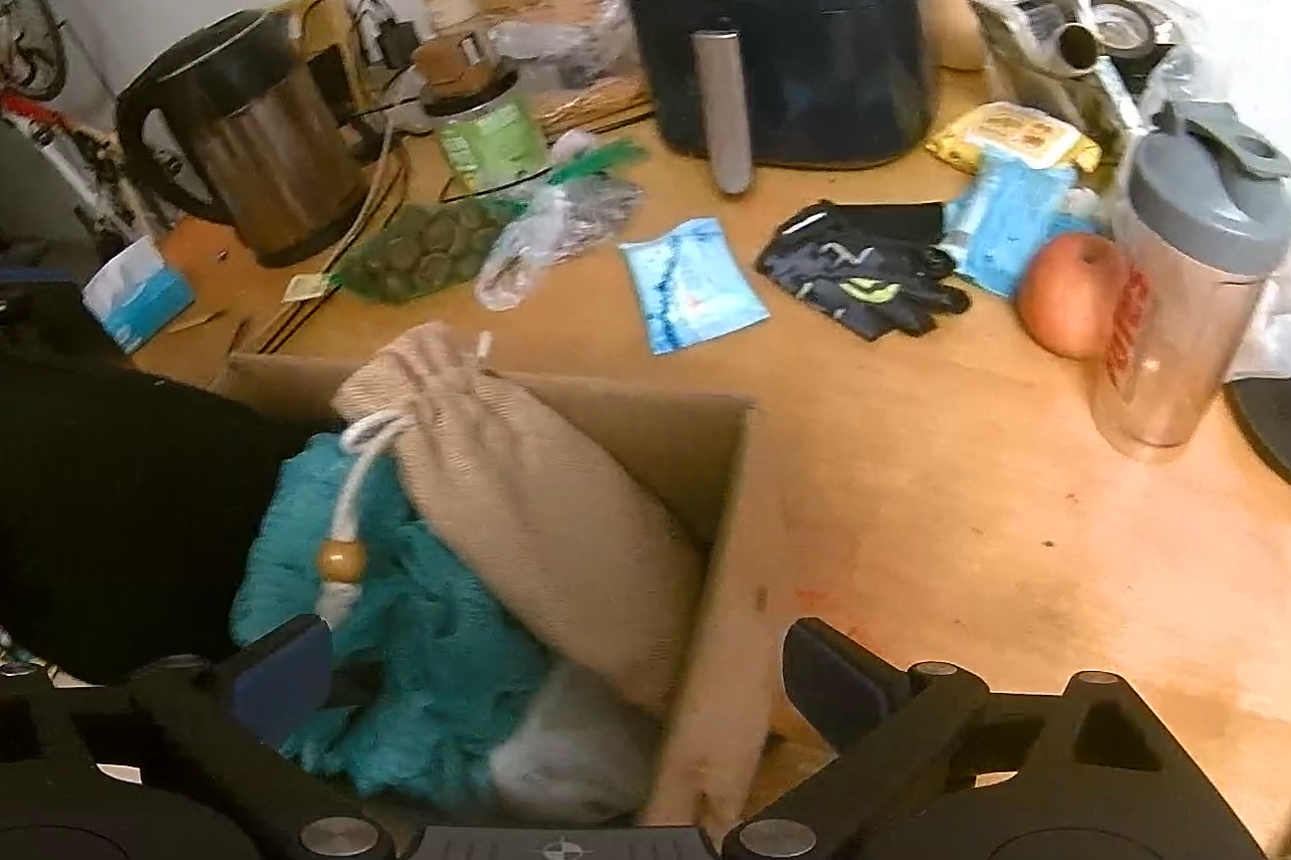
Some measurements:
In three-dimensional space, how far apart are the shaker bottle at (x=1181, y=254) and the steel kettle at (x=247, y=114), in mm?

~707 millimetres

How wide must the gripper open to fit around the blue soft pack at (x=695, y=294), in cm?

~7.1 centimetres

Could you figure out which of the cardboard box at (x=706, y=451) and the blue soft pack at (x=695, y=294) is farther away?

the blue soft pack

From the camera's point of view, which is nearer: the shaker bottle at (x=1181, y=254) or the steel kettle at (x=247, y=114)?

the shaker bottle

